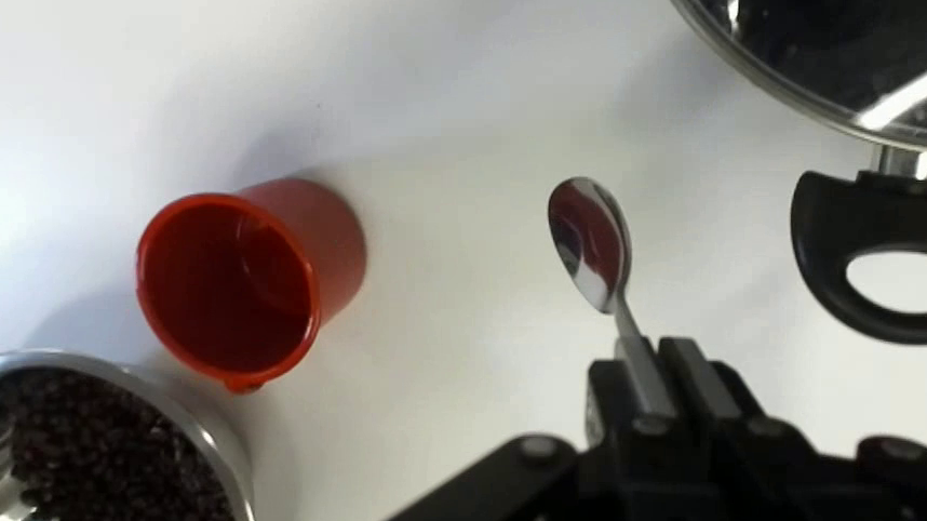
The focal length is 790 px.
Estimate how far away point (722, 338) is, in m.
0.410
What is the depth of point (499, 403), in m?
0.445
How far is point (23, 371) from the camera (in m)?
0.420
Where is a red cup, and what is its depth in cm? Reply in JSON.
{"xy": [247, 255], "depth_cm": 43.0}
